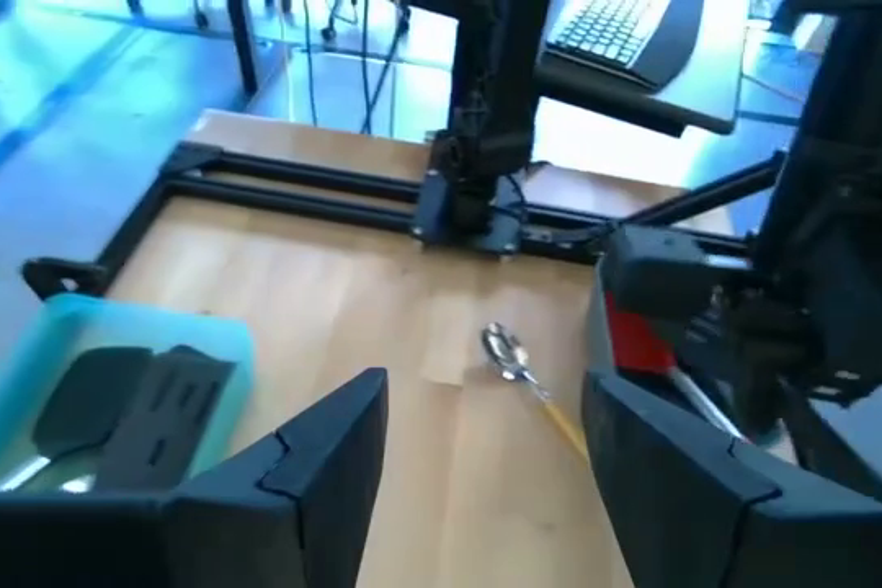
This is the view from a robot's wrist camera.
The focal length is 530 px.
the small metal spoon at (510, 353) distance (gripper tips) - 17 inches
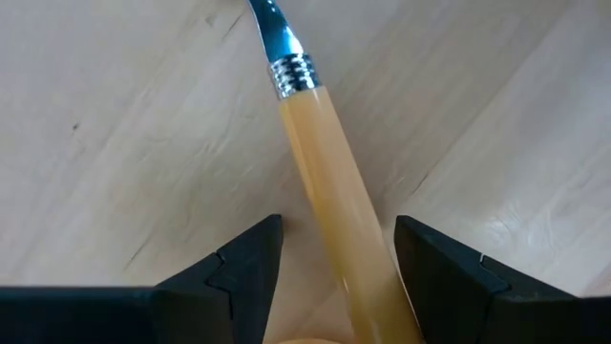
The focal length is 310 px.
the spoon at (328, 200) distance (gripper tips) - 1 inch
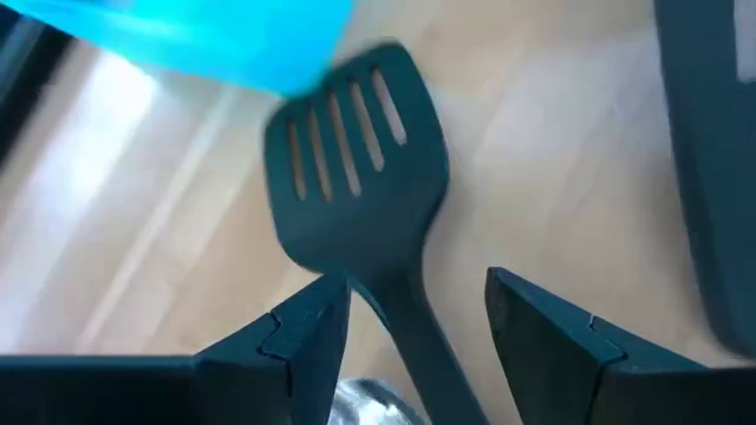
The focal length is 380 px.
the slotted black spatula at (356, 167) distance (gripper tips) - 3 inches
